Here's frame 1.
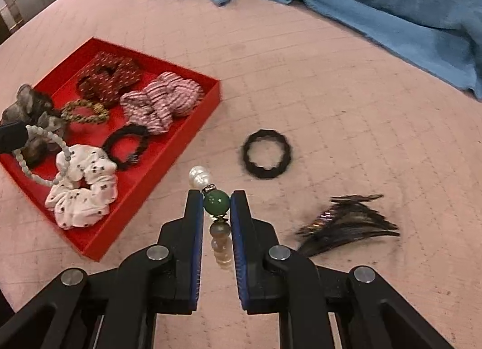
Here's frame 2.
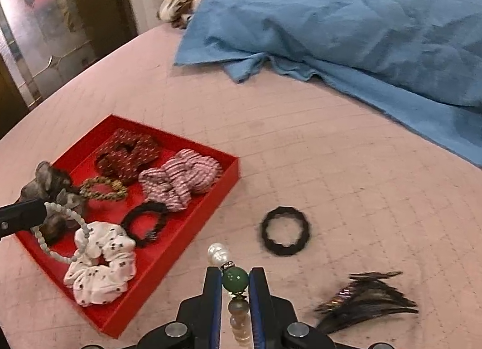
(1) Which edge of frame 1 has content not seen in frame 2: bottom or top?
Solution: Bottom
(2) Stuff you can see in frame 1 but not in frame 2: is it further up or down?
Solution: Down
